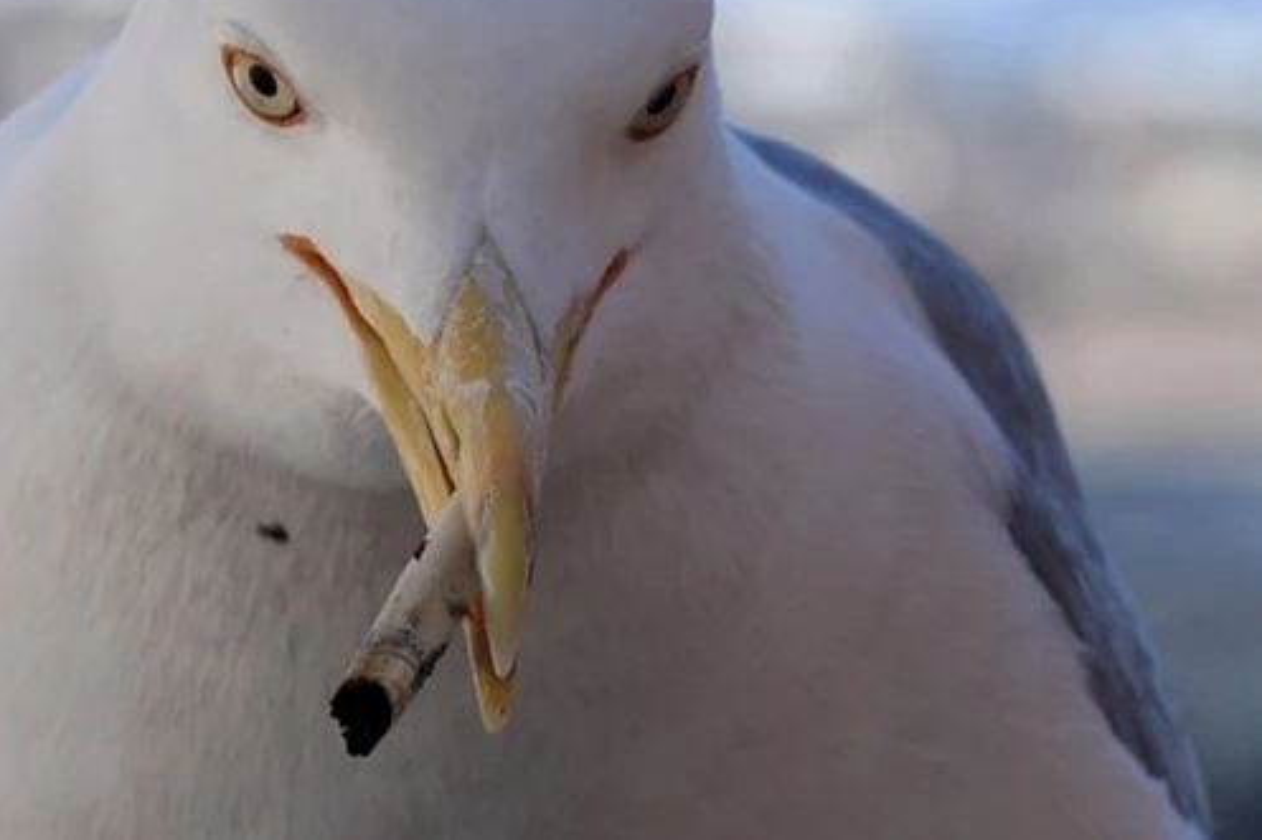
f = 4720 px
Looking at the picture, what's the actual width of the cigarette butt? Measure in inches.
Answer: ~0.3 in
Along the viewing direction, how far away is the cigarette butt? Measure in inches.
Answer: ~19.2 in
